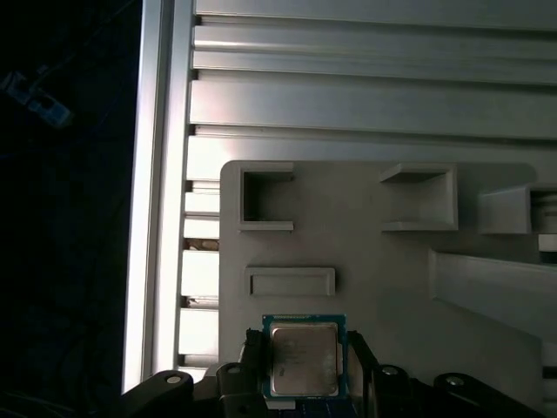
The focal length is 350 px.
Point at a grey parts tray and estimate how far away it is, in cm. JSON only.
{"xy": [322, 237], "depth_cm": 23.1}
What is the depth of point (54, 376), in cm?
103.7
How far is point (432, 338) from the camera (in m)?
0.230
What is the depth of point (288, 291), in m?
0.220
